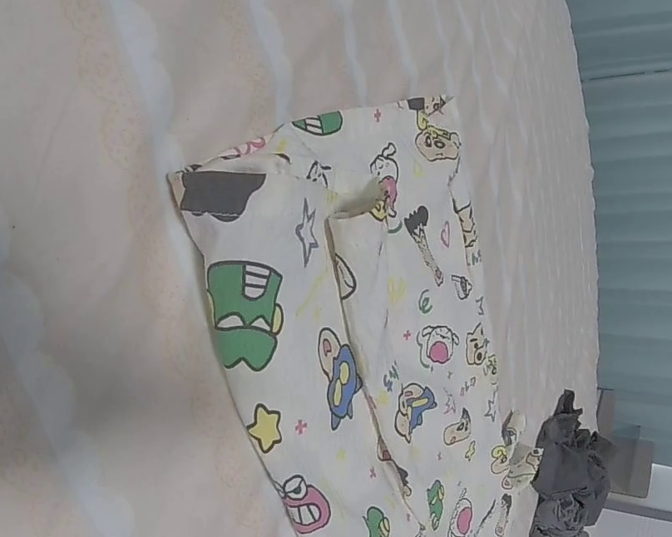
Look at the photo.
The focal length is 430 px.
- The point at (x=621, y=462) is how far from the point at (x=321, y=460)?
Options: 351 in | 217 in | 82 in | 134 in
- 82 in
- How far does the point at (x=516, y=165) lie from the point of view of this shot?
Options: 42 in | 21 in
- 21 in
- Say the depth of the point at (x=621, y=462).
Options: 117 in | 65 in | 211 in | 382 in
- 65 in
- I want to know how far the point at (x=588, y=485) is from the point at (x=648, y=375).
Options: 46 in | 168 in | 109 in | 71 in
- 46 in
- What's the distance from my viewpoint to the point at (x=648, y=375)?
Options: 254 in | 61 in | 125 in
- 61 in
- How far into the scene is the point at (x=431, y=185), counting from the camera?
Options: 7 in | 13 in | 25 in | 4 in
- 13 in
